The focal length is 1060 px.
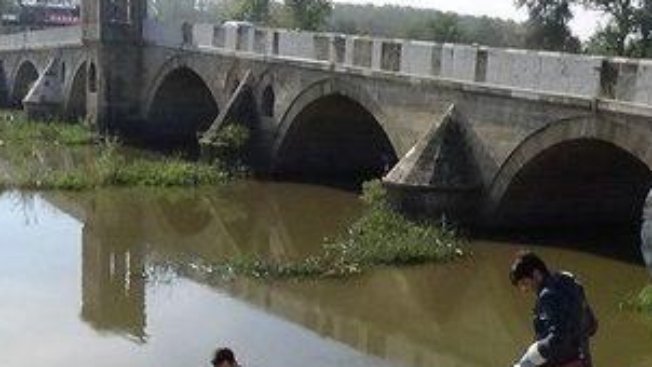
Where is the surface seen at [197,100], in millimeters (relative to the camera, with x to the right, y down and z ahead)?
(-3980, -2561, 33514)

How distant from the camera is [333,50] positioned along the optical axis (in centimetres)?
2221

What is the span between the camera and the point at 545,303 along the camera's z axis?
574cm

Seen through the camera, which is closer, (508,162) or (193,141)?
(508,162)

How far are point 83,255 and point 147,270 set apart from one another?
4.72 feet

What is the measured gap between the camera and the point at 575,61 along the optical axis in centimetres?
1583

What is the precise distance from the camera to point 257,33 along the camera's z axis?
1020 inches

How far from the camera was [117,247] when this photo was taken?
16.7 meters

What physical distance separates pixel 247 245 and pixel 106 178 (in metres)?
6.00

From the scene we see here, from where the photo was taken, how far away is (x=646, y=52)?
41621 mm

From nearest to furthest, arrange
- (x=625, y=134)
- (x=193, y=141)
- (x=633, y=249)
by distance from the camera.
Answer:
(x=625, y=134), (x=633, y=249), (x=193, y=141)

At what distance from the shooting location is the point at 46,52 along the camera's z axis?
133 ft

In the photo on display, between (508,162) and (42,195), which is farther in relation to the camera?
(42,195)

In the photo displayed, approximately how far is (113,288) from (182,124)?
19.9m

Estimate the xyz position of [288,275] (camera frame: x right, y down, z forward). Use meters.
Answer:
(-0.52, 1.26, 14.55)

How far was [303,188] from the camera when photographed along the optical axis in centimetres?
2363

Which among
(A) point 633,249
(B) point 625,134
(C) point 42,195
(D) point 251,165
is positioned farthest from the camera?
(D) point 251,165

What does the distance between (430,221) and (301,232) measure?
7.75ft

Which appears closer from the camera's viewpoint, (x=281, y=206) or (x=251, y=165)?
(x=281, y=206)

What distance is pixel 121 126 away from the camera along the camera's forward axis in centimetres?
3301

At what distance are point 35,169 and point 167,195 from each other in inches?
174

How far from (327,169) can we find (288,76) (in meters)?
2.62

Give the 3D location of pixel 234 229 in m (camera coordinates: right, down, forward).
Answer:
(-1.61, 0.82, 18.75)
